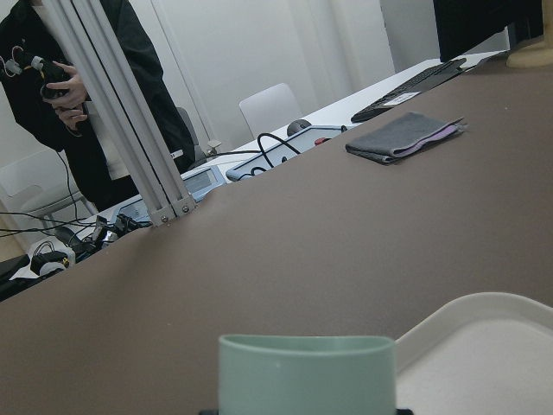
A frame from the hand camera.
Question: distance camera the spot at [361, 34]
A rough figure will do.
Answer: 227 cm

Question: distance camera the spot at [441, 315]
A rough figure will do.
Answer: 24 cm

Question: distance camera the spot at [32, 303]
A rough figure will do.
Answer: 50 cm

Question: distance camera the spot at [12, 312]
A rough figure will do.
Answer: 50 cm

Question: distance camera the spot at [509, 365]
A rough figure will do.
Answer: 21 cm

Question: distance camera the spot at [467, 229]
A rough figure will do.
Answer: 33 cm

